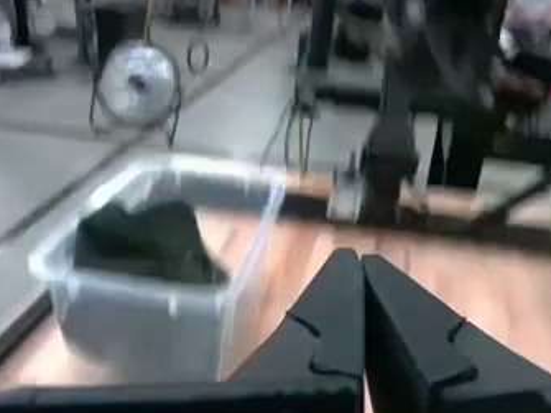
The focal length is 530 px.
How much distance separates the camera from point (x=20, y=382) in metres? Answer: 0.56 meters.
In this image, is point (x=482, y=338) over 0.04 meters away from the camera? (yes/no) Answer: Yes.
Work out how far point (x=482, y=338) is from point (x=142, y=331). (in metres) Answer: 0.47 meters.
What's the camera's distance to point (x=142, y=331) in metres? Answer: 0.50 meters.
